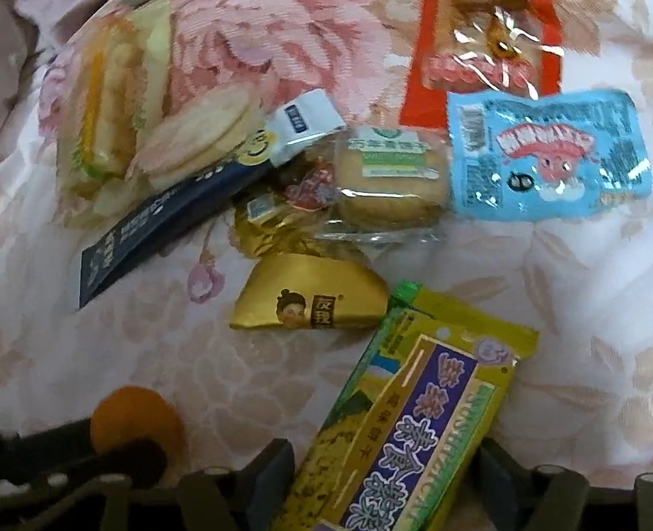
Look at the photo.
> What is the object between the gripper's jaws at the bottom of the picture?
It is a snack packet with Chinese writing on it.
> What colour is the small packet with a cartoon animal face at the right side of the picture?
The packet is light blue.
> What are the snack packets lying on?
A floral-patterned cloth
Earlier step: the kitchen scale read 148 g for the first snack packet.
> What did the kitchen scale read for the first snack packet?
The scale read 148 g.
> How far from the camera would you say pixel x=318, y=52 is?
About 0.257 m
